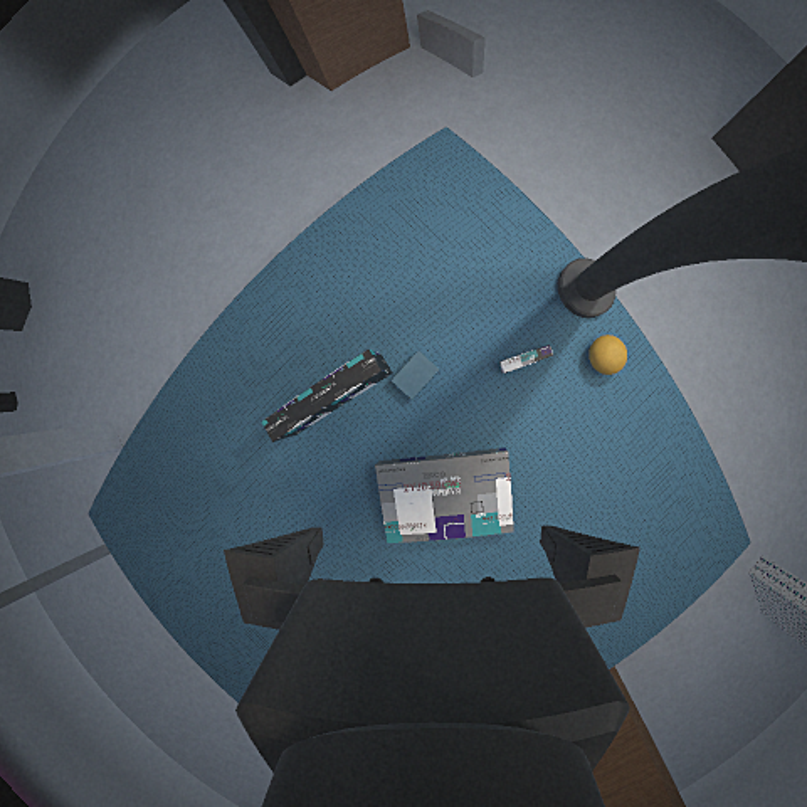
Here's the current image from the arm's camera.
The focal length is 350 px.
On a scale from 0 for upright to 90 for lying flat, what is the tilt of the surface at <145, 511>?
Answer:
about 90 deg
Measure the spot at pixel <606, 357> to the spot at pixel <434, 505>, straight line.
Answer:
about 0.31 m
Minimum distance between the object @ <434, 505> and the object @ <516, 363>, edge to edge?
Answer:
about 0.11 m
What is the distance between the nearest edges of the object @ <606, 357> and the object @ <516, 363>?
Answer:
about 0.05 m
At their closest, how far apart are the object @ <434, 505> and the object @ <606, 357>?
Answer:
about 0.17 m
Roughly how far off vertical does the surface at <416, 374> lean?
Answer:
about 90 deg
